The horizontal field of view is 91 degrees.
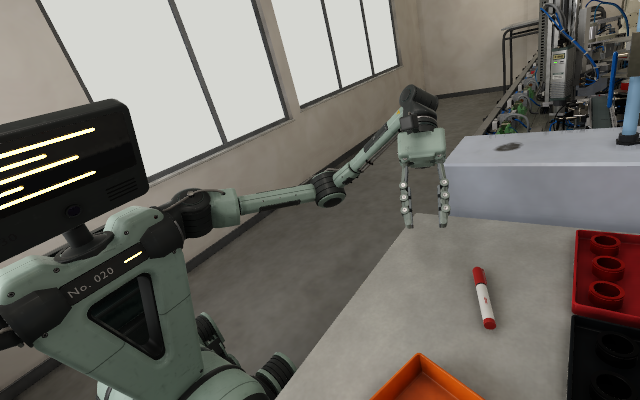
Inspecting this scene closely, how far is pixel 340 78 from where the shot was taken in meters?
3.984

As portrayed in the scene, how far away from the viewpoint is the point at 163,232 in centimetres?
64.8

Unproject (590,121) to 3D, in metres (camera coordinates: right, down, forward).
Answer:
(0.741, -0.215, 0.859)

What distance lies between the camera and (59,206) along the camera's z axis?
49.0 centimetres

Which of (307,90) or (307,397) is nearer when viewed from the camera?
(307,397)

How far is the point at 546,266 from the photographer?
57.9 cm

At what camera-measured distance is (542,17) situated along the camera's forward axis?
3.825ft

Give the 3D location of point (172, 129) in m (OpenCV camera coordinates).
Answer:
(-1.127, -0.539, 2.396)

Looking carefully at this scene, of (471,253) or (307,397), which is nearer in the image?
(307,397)

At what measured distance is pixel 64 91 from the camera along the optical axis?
1822 millimetres

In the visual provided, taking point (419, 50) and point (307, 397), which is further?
point (419, 50)

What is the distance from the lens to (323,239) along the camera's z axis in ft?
7.956

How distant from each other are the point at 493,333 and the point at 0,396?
247.2cm

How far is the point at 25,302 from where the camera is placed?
0.493m

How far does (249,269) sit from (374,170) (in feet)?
5.985

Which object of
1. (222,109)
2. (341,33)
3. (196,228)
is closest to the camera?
(196,228)

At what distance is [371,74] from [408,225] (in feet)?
14.861

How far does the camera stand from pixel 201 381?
73.8cm

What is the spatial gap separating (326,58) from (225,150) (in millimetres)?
1911

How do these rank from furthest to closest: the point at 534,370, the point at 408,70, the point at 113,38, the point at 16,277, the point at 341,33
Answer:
the point at 408,70
the point at 341,33
the point at 113,38
the point at 16,277
the point at 534,370

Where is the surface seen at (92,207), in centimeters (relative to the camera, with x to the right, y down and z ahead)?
(-38.8, 1.3, 53.5)

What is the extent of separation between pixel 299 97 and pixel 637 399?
343.4 cm

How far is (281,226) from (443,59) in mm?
4725
